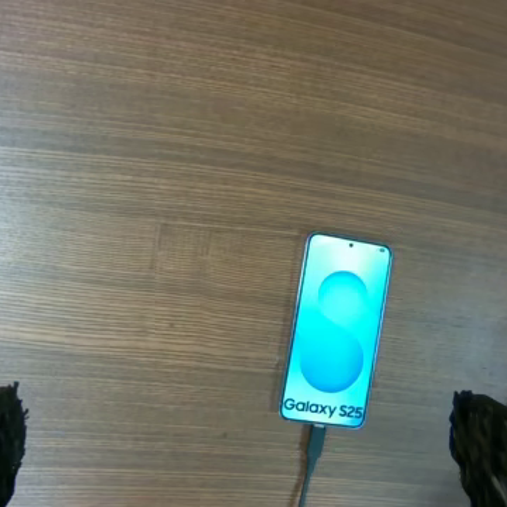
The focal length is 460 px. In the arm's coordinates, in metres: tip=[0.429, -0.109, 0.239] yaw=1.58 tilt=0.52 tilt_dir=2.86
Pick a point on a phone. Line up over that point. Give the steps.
Phone: pixel (347, 266)
Spot straight below the gripper: (190, 311)
Gap right in the picture ≈ 0.120 m
Gap up in the picture ≈ 0.035 m
Picture right, in the arm's axes = (cos(yaw), sin(yaw)) = (cos(1.58), sin(1.58)) = (-0.009, 1.000)
Picture up, in the arm's axes = (-sin(yaw), cos(yaw)) = (-1.000, -0.009)
Move = gap right × picture right + gap up × picture up = 0.120 × (-0.009, 1.000) + 0.035 × (-1.000, -0.009) = (-0.036, 0.120) m
Goal = tip + move = (0.429, -0.109) + (-0.036, 0.120) = (0.393, 0.011) m
Distance to move = √((-0.036)² + 0.120²) = 0.125 m
Lined up to begin with (within 0.02 m)? 0.125 ≥ 0.02, so no
